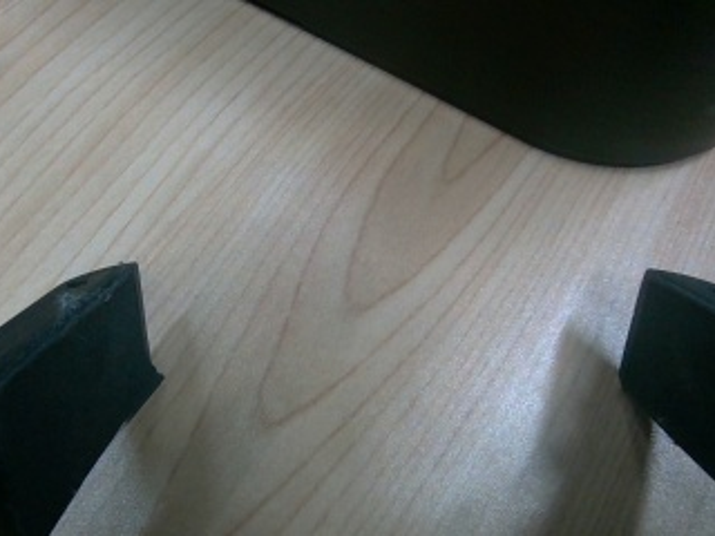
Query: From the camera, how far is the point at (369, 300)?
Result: ~10.2 cm.
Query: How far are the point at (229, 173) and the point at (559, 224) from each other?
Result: ~7.7 cm.
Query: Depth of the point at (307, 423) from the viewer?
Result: ~9.1 cm.
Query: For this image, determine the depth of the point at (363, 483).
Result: ~8.7 cm.
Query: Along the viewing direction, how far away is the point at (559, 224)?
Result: ~11.1 cm.
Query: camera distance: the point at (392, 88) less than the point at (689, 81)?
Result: No.
